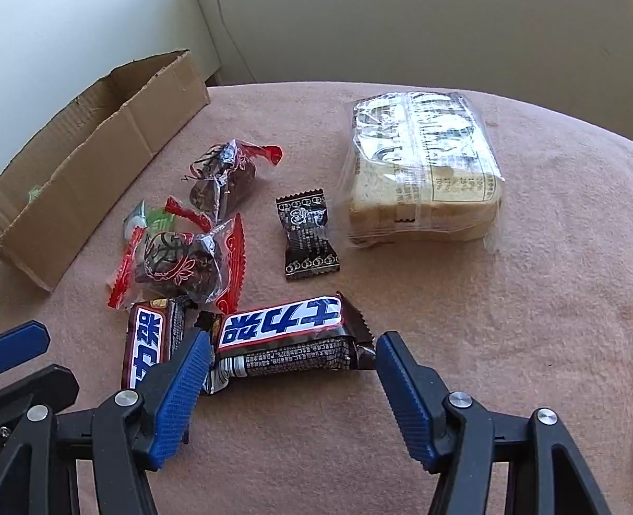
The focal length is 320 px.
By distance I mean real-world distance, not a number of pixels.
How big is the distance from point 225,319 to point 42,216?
6.05 inches

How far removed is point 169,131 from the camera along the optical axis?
253 mm

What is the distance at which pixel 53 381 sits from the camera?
0.268ft

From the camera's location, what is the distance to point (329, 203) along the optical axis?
0.19 m

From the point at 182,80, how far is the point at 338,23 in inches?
17.39

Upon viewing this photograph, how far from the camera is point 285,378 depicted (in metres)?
0.13

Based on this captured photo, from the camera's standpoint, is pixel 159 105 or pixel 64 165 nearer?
pixel 64 165

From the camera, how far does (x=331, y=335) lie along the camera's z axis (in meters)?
0.12

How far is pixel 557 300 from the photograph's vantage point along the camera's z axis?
130mm

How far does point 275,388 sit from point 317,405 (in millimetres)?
20

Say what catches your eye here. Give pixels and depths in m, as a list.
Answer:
- bagged bread [423,174]: 0.137 m
- crosswise chocolate bar [288,336]: 0.125 m

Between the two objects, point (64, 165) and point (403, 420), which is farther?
point (64, 165)

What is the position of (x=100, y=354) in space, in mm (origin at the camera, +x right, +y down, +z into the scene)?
(-122, 57, 147)

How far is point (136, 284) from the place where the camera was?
0.16 meters

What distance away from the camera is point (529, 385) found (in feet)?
0.36

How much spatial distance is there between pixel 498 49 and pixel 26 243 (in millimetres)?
748

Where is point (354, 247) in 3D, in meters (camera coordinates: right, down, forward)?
(0.020, -0.005, 0.168)

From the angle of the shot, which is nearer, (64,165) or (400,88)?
(64,165)
